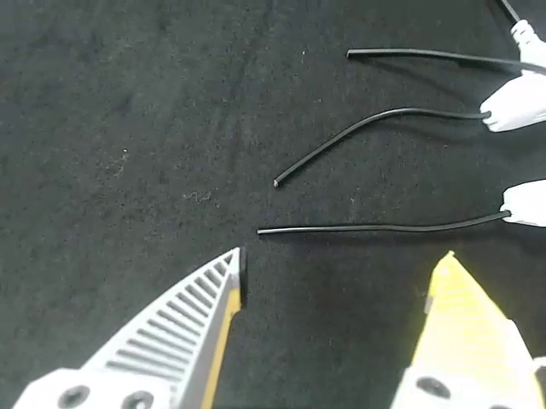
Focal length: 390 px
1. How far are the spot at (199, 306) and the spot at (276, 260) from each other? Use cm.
9.4 centimetres.
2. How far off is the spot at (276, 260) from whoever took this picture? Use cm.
19.1 centimetres.
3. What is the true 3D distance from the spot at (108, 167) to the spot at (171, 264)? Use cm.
5.8 centimetres.
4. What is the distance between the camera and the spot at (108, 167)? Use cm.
19.3 centimetres.
